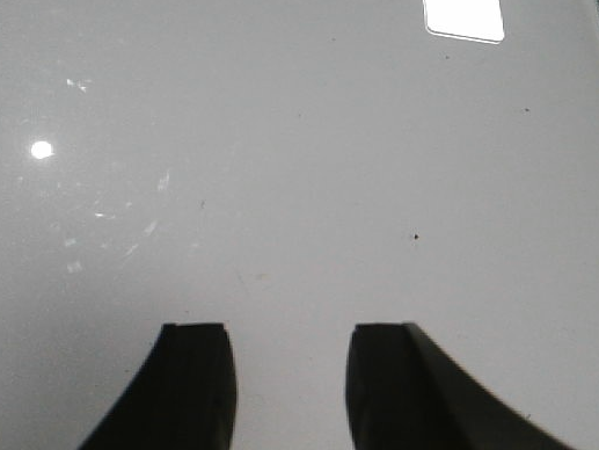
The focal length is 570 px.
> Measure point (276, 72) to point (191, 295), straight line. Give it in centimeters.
19.0 centimeters
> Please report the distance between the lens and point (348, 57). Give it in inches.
18.1 inches
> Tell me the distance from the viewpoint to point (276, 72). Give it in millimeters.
440 millimeters
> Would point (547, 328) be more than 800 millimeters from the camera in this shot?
No
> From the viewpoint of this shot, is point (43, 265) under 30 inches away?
Yes
